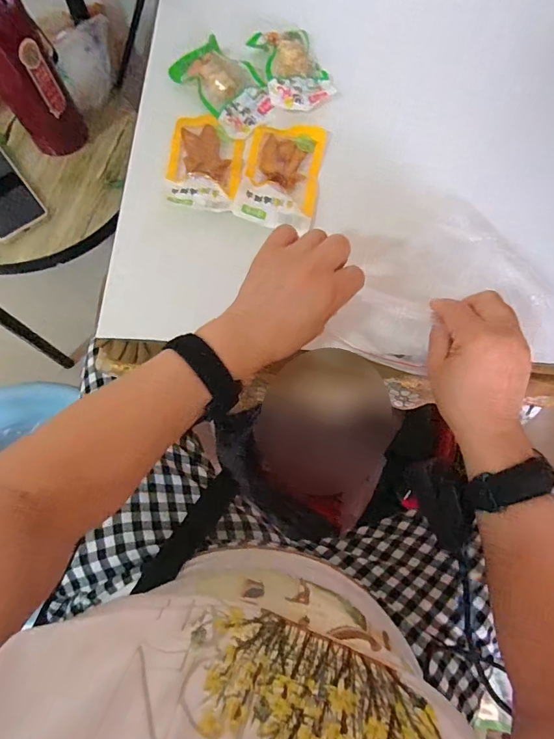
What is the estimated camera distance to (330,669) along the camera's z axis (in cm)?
23.2

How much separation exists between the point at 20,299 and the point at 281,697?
27.16 inches

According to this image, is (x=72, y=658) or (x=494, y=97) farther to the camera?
(x=494, y=97)

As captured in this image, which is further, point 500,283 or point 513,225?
point 513,225

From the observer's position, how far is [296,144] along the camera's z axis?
481 mm

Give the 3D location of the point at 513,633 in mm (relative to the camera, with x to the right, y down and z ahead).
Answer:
(160, 179, 292)

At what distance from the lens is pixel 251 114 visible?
49.9 cm

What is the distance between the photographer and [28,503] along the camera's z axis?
0.245 metres

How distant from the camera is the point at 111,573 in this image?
1.345 ft

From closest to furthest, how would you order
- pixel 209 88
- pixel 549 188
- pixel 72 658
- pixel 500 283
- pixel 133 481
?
pixel 72 658 < pixel 133 481 < pixel 500 283 < pixel 209 88 < pixel 549 188

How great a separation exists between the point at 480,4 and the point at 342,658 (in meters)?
0.778

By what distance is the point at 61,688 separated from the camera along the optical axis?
0.187m

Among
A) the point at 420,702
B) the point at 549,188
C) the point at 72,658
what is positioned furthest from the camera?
the point at 549,188

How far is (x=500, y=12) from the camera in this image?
1.893 feet

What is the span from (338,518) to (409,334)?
385 mm

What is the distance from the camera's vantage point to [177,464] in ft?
1.558

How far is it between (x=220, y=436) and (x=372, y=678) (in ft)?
1.251

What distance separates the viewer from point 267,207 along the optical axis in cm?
45.4

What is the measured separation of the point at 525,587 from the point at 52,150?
2.456 feet

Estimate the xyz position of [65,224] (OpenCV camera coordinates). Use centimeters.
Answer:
(-29.3, -20.0, 59.6)

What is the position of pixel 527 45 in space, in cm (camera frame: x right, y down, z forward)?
(33.0, -42.6, 56.8)

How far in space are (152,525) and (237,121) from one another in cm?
45.2

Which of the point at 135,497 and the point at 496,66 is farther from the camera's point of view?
the point at 496,66
